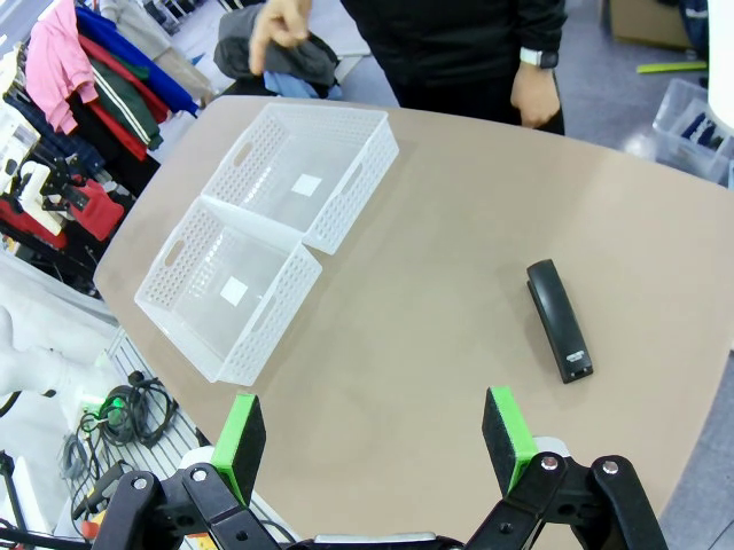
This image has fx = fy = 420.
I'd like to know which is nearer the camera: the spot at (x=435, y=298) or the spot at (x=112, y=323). spot at (x=435, y=298)
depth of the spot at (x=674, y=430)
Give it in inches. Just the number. 11.8
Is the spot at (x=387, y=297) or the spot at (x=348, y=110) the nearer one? spot at (x=387, y=297)
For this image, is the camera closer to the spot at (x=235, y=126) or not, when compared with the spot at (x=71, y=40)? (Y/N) Y
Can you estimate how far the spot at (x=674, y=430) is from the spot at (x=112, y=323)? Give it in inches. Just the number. 100.0
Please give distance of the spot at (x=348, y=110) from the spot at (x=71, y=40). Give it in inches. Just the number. 61.8
